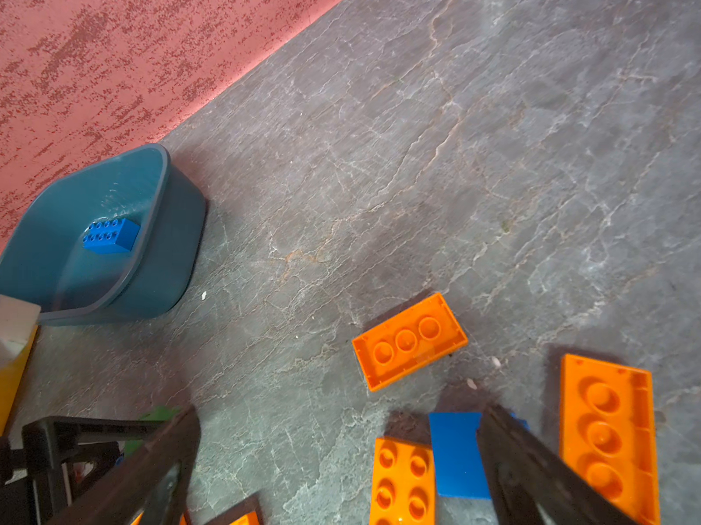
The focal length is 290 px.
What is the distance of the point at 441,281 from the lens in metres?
0.204

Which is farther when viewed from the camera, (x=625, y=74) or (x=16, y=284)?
(x=16, y=284)

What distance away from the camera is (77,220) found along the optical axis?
1.206 feet

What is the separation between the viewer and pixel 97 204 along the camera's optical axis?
36.2 cm

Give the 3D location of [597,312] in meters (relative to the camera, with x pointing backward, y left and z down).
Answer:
(-0.169, -0.134, 0.025)

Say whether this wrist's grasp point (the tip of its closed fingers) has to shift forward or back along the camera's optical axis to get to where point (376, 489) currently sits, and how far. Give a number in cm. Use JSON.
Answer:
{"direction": "forward", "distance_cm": 6.4}

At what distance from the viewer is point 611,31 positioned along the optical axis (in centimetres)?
22.7

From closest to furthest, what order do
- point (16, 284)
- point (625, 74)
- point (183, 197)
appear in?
point (625, 74)
point (183, 197)
point (16, 284)

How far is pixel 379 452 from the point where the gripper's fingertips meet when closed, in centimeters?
8.3

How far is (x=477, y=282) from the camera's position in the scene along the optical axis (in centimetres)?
19.6

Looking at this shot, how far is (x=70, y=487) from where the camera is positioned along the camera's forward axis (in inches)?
5.46

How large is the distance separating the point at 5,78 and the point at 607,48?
0.609m

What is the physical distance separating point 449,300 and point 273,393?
13.9 centimetres

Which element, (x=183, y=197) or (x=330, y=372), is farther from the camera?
(x=183, y=197)

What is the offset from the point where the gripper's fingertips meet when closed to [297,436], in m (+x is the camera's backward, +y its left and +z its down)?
(-0.104, 0.030, 0.061)

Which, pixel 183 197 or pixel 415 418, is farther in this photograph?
pixel 183 197

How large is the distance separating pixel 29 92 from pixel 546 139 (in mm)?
565

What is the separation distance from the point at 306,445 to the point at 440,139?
237mm

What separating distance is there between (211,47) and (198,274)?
0.999ft

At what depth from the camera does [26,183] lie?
1.368 ft

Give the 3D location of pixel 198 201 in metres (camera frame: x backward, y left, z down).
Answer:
(-0.296, 0.157, -0.060)

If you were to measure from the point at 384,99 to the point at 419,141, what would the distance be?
0.219 ft

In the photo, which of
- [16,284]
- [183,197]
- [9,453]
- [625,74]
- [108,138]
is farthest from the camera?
[108,138]

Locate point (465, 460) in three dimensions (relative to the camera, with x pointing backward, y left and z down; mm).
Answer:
(-141, -53, 85)

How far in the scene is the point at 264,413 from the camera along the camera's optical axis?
21.3cm

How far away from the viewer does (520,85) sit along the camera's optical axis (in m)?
0.238

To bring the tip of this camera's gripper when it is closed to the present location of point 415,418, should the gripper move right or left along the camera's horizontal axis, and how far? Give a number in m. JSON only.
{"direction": "right", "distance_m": 0.045}
